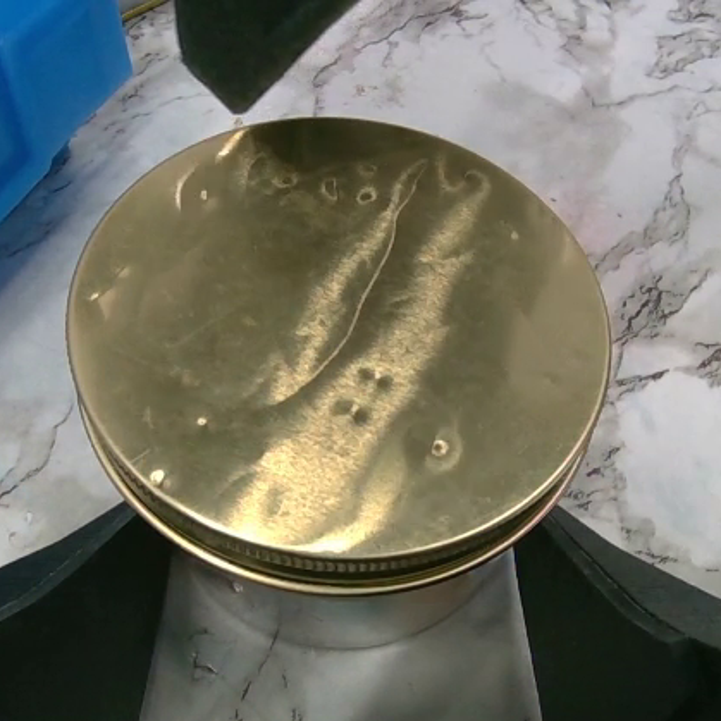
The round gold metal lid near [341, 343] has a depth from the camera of 98 millimetres.
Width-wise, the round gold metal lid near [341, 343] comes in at 77 millimetres.
